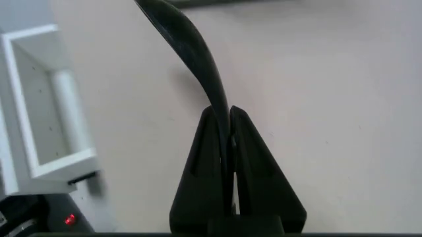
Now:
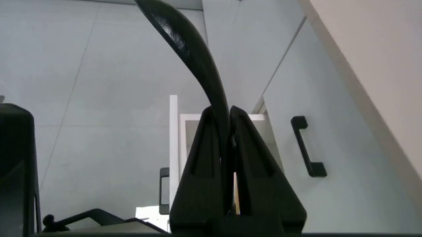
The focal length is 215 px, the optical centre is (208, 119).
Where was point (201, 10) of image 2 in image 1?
out of view
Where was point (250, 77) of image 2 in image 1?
out of view
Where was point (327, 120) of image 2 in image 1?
out of view
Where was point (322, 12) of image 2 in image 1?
out of view
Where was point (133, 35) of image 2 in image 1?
out of view
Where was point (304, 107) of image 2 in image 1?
out of view
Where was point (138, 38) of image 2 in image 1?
out of view
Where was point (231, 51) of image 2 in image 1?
out of view
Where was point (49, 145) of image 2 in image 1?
out of view
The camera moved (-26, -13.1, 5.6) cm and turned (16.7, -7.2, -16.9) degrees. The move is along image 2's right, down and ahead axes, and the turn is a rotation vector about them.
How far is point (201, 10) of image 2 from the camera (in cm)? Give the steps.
Same point in image 1: out of view, so can't triangulate
Depth by eye ≈ 156.4 cm
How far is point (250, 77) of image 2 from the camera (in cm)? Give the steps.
Same point in image 1: out of view, so can't triangulate
Depth by eye ≈ 63.8 cm
